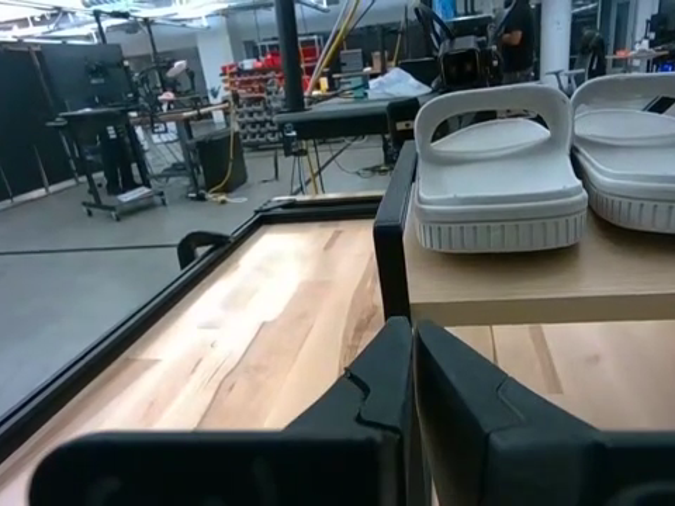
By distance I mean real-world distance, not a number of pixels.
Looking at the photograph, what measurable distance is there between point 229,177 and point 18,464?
3.489 metres

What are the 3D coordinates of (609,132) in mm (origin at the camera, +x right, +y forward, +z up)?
(168, 269, 74)

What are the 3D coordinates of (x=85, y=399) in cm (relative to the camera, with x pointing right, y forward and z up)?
(-19.2, 35.8, -11.2)

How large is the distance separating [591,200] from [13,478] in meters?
0.382

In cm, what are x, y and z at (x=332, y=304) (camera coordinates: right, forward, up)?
(-0.4, 42.7, -4.8)

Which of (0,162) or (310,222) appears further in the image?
(0,162)

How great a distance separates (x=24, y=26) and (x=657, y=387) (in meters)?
4.757

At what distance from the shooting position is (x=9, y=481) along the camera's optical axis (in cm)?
30.0

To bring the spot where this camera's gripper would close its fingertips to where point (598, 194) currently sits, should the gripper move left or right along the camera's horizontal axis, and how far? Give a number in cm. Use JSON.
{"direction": "right", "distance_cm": 10.6}

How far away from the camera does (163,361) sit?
386 mm

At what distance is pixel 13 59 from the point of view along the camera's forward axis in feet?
12.394

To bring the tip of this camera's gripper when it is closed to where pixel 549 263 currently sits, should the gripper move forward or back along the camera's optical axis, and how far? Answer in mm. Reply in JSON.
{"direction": "forward", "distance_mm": 95}

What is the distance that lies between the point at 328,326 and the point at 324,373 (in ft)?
0.189

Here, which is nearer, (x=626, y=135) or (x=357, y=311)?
(x=626, y=135)

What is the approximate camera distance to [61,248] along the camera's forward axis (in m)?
3.053

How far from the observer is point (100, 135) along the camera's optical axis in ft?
11.718

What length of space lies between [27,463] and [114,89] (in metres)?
3.960

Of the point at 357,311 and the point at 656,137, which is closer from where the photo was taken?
the point at 656,137

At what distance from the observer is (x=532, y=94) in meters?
0.256

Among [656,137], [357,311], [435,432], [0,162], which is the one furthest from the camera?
[0,162]

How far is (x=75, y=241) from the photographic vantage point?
312.3 cm

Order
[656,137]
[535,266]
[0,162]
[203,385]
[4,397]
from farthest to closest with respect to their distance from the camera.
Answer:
1. [0,162]
2. [4,397]
3. [203,385]
4. [656,137]
5. [535,266]

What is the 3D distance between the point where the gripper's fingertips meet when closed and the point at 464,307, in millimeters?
91

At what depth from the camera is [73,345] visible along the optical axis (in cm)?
203.7

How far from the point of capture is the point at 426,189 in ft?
0.707

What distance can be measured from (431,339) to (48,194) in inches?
190.75

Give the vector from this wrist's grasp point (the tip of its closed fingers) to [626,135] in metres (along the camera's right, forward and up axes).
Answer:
(0.156, 0.153, 0.091)
